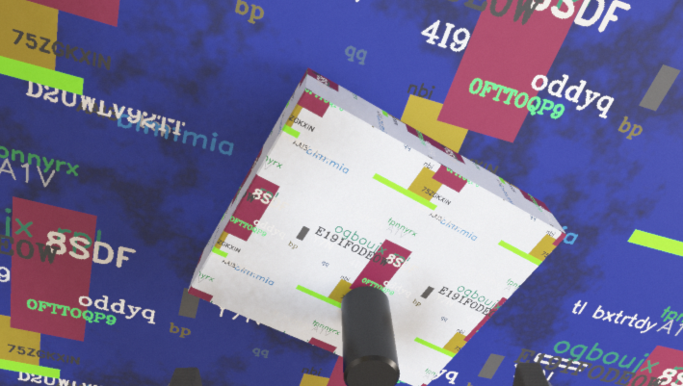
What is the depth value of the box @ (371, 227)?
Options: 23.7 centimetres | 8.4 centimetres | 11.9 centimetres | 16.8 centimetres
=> 23.7 centimetres
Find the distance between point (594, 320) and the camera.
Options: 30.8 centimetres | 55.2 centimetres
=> 30.8 centimetres
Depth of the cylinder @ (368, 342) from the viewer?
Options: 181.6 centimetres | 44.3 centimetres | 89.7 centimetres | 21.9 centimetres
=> 21.9 centimetres
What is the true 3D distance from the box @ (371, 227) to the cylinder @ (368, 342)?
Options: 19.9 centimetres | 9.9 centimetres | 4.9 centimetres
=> 4.9 centimetres
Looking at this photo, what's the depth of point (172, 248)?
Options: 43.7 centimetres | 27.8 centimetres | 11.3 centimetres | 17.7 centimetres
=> 27.8 centimetres
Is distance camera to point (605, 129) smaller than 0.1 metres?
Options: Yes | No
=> No
